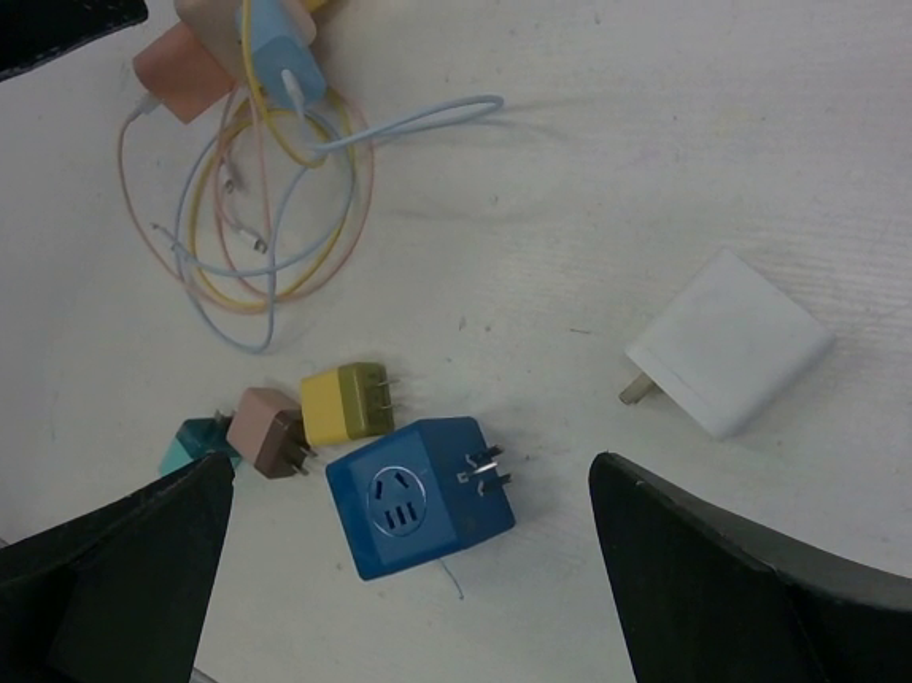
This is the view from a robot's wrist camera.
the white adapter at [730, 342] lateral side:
right
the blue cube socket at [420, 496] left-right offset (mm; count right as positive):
+3
